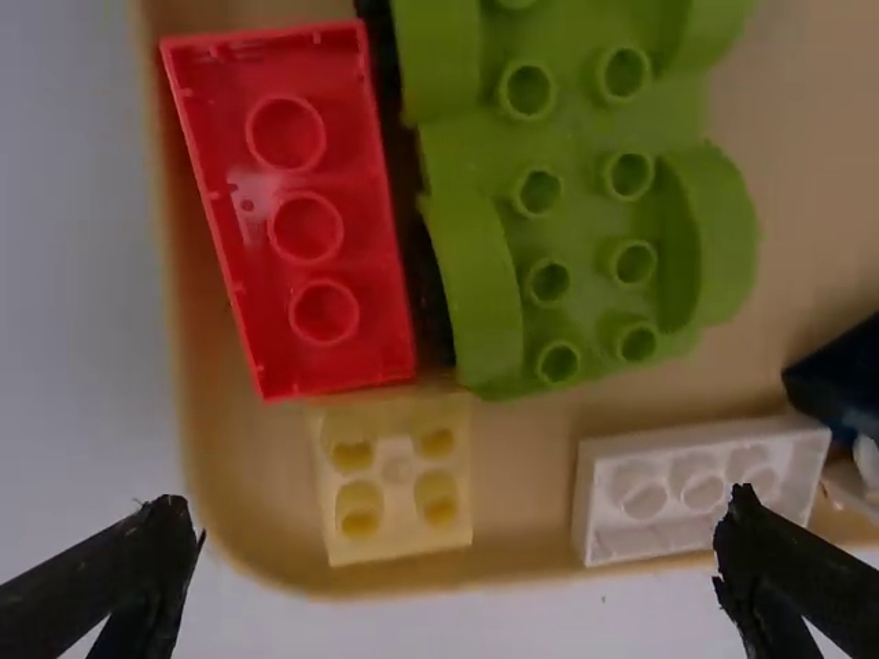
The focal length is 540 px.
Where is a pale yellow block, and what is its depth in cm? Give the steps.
Position in the image: (396, 478)
Endpoints: (318, 484), (470, 463)
Apparent size = √((470 - 318)² + (484 - 463)²) = 153 px
Actual size ≈ 3.2 cm
Distance = focal length · actual size / apparent size = 540 · 3.2 / 153 = 11.3 cm
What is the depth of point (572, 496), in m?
0.144
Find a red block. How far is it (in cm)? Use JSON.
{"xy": [295, 206], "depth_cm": 9.4}
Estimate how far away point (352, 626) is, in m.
0.147
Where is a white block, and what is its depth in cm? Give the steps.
Position in the image: (687, 483)
Endpoints: (571, 506), (821, 471)
Apparent size = √((821 - 571)² + (506 - 471)²) = 252 px
Actual size ≈ 6.9 cm
Distance = focal length · actual size / apparent size = 540 · 6.9 / 252 = 14.8 cm
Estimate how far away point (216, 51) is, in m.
0.083
